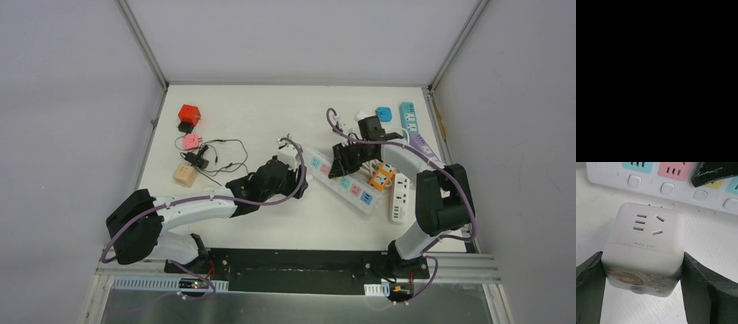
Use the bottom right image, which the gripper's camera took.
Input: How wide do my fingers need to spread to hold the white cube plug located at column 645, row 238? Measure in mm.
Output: 57 millimetres
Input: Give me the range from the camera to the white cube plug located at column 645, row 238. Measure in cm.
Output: 13.4 centimetres
